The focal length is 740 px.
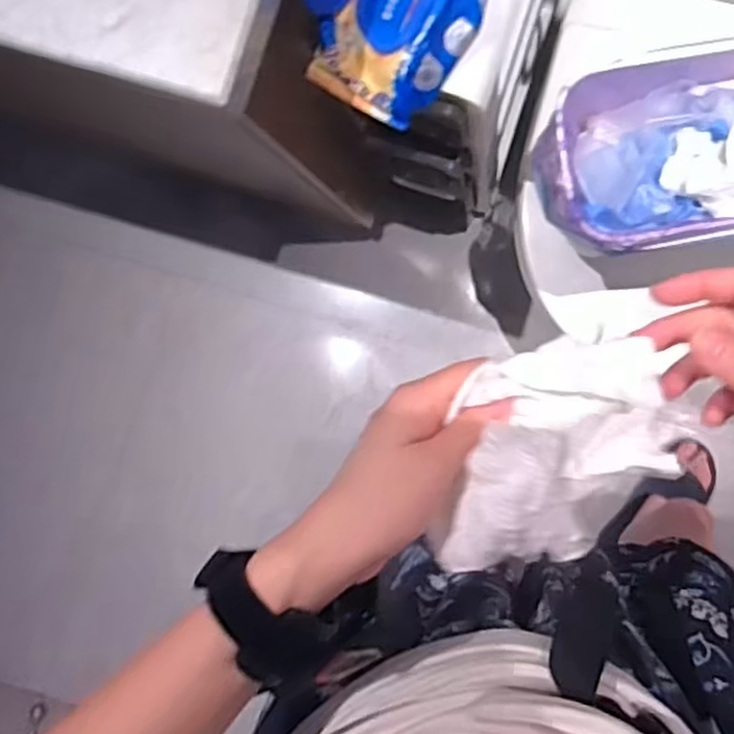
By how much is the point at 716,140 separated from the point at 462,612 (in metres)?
0.448

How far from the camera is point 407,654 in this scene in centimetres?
46.3

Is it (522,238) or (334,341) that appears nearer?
(522,238)

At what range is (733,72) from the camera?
609 mm

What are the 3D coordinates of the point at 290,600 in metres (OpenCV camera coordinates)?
(-0.029, 0.097, 0.334)

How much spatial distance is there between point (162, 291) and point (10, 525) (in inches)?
22.04

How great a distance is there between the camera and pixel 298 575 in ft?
1.093

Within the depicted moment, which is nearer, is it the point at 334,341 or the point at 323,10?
the point at 323,10

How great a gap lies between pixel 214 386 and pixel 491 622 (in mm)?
1026

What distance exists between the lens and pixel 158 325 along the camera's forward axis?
4.701ft

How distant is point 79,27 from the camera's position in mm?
522

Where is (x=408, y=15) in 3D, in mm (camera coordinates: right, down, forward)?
(36, -299, 605)

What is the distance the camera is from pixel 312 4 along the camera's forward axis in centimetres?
60.7

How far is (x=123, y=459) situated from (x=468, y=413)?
120.0 centimetres

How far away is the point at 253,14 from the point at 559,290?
1.667ft

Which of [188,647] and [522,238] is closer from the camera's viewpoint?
[188,647]

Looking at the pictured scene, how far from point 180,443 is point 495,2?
103.6 centimetres

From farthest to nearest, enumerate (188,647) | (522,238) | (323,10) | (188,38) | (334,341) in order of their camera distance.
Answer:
(334,341) → (522,238) → (323,10) → (188,38) → (188,647)

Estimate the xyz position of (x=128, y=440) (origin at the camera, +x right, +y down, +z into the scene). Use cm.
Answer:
(-41.6, 12.4, 145.2)

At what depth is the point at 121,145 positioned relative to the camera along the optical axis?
58.62 inches

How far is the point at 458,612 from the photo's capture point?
1.689ft

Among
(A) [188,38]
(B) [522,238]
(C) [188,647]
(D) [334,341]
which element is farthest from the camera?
(D) [334,341]

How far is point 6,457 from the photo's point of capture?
1.578m
